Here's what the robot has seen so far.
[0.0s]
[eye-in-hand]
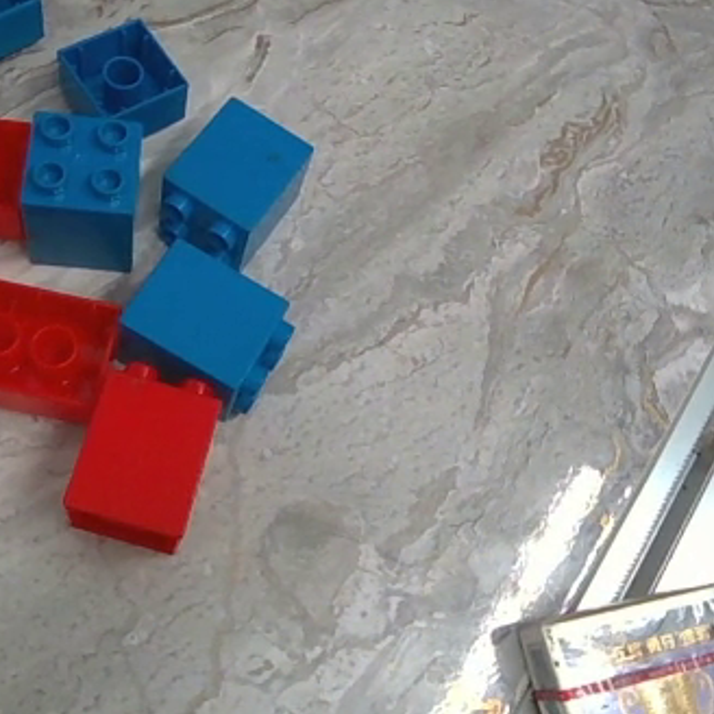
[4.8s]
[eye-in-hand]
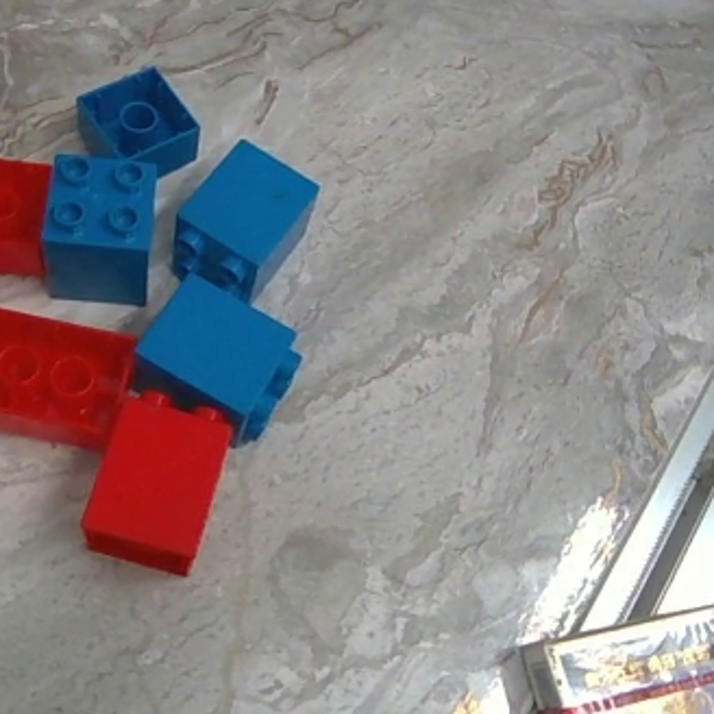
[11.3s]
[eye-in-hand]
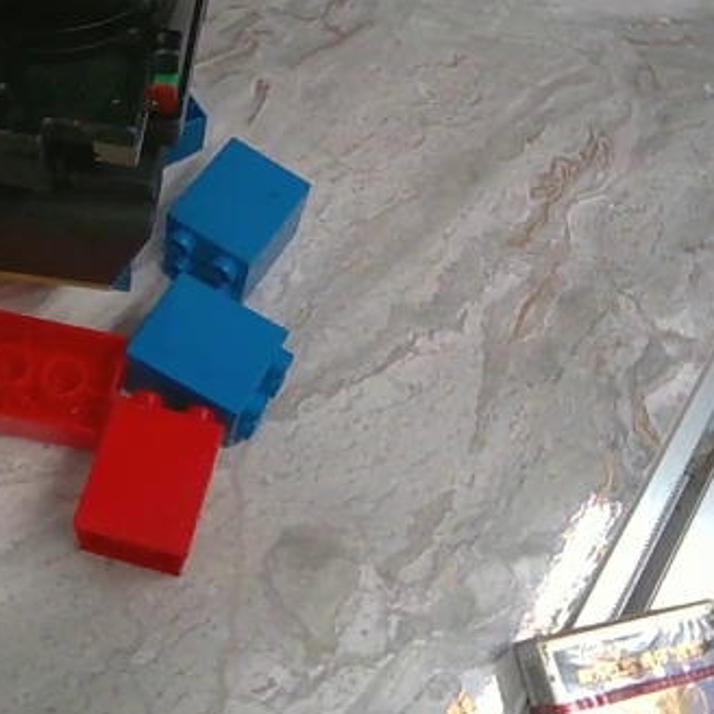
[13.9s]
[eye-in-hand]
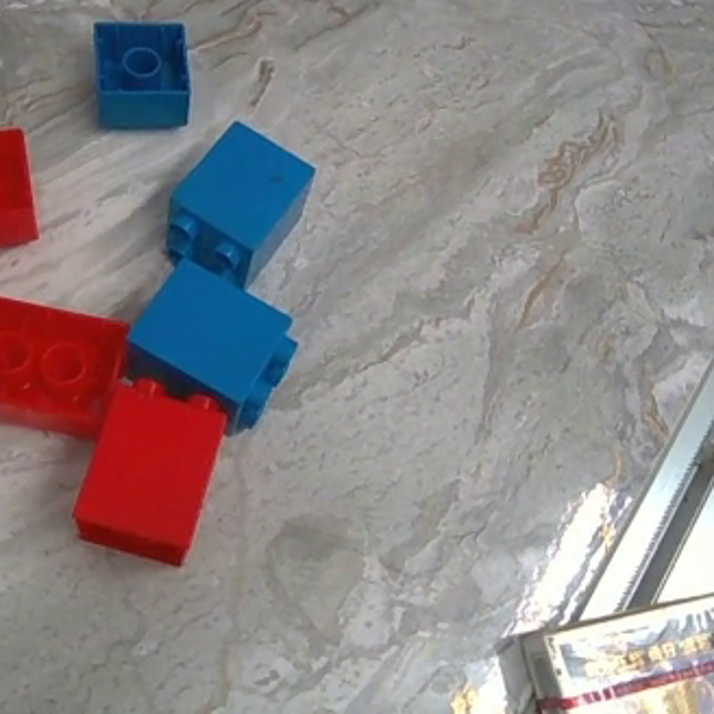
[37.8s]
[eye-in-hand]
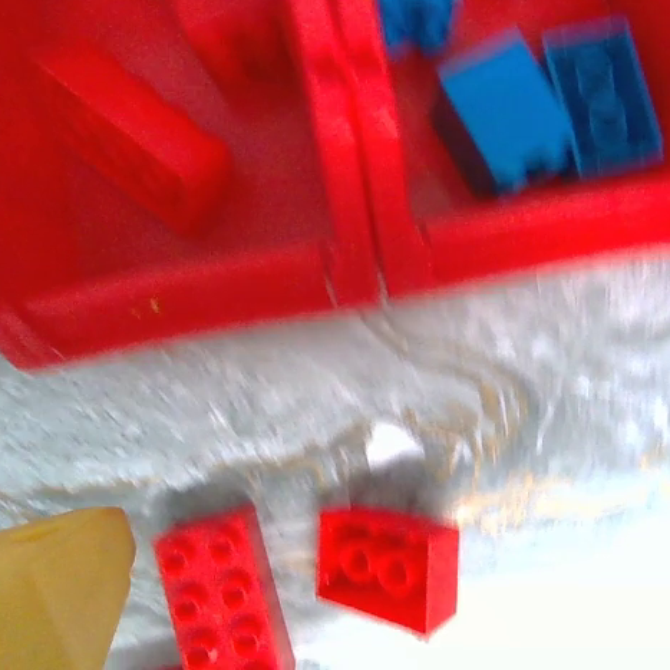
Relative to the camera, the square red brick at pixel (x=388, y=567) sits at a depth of 18.7 centimeters.
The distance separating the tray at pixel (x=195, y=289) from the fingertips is 11.1 centimeters.
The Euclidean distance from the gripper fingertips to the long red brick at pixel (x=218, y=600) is 12.7 centimeters.
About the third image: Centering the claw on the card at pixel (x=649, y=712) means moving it 9.7 centimeters to the right and 13.2 centimeters down.
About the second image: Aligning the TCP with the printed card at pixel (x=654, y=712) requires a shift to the right.
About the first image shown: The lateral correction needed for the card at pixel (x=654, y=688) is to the right.
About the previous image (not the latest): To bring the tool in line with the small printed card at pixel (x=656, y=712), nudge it right.
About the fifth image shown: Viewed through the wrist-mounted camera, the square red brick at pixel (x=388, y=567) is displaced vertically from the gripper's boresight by 8.1 centimeters down.
